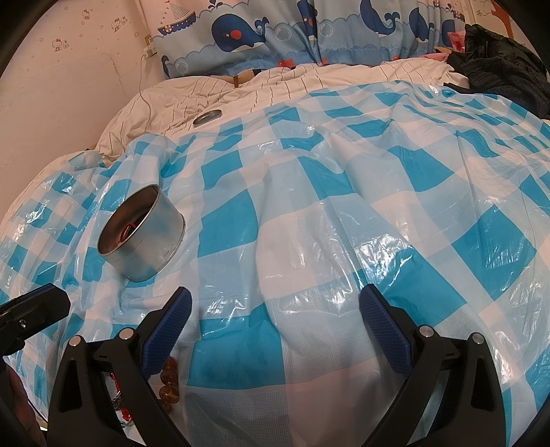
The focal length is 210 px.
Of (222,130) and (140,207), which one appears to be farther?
(222,130)

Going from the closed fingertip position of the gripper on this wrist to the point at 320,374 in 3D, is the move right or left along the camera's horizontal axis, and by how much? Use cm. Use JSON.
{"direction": "right", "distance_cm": 2.0}

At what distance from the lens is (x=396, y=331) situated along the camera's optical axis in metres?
0.067

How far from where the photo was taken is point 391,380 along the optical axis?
0.069 metres

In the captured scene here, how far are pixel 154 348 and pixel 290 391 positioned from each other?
6.5 cm

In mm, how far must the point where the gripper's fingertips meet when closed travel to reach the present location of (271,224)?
48

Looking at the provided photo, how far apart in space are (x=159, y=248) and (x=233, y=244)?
7.7 cm

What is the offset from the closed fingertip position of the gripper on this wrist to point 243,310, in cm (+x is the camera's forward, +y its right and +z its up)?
(0.4, -2.3, -1.6)

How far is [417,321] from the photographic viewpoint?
8.5 centimetres

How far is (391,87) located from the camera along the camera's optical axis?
322mm

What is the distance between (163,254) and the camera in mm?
182

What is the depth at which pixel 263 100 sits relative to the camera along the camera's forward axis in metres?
0.571

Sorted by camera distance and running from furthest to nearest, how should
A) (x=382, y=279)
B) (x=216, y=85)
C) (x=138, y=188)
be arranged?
(x=216, y=85)
(x=138, y=188)
(x=382, y=279)

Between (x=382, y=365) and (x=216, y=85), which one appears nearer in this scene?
(x=382, y=365)

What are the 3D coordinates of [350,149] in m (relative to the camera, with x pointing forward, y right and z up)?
(0.191, 0.074, 0.081)

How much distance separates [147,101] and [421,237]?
1013 mm

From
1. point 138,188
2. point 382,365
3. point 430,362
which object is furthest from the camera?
point 138,188

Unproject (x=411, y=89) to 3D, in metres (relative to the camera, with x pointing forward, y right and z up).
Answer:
(0.310, 0.291, 0.304)

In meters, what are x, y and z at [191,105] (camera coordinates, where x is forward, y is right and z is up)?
(0.713, -0.349, 0.520)

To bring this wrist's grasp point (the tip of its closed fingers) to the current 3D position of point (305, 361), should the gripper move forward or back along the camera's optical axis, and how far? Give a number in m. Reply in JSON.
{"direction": "back", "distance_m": 0.038}

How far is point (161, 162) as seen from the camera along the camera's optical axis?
1.026 feet

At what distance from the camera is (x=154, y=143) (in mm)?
326

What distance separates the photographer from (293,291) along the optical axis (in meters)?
0.122

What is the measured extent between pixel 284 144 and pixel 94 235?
0.298 meters

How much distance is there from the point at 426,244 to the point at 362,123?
0.213 m

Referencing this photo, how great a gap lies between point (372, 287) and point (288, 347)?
0.178 feet

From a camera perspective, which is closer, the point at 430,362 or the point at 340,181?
the point at 430,362
